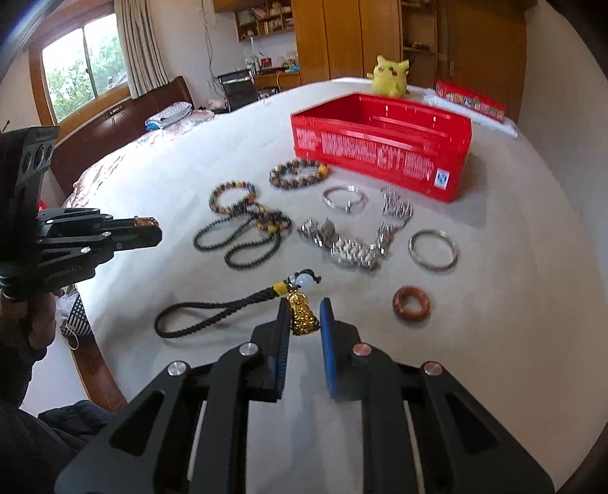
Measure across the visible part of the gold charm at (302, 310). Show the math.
Physical size ≈ 2.2 cm
Edge pixels: (299, 291), (306, 334)
Size in pixels = √((306 − 299)² + (334 − 291)²) = 44 px
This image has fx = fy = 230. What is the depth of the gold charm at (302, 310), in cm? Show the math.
Distance = focal length × physical size / size in pixels = 230 × 2.2 / 44 = 11.5 cm
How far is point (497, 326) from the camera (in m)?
0.135
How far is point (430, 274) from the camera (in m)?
0.178
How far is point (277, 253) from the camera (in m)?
0.210
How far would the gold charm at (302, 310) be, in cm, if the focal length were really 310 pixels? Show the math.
Distance = focal length × physical size / size in pixels = 310 × 2.2 / 44 = 15.5 cm
